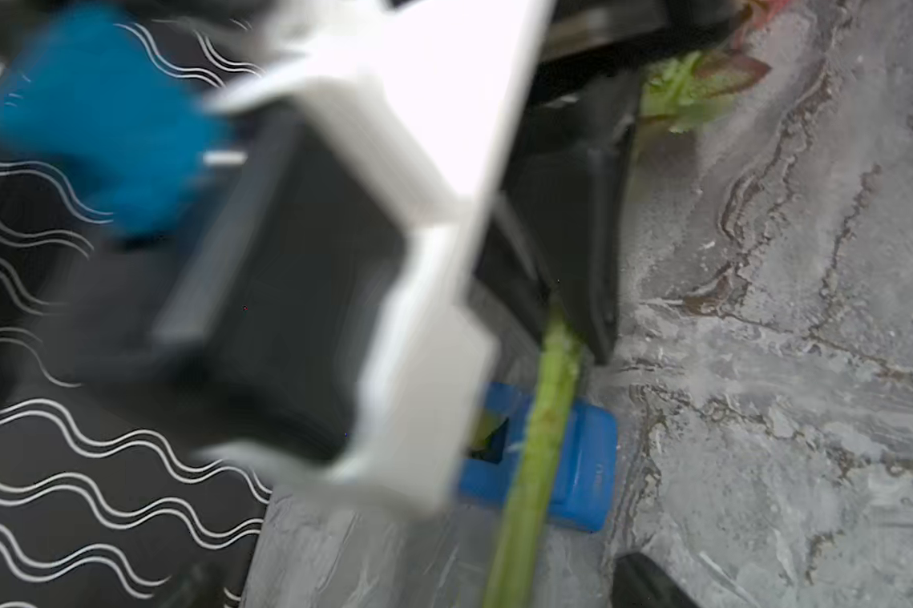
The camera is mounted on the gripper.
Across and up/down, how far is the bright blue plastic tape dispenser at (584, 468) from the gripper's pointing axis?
Right: 70 millimeters, then down: 97 millimeters.
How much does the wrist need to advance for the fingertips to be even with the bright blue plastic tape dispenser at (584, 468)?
104 millimeters.
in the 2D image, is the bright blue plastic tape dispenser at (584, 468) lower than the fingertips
No.
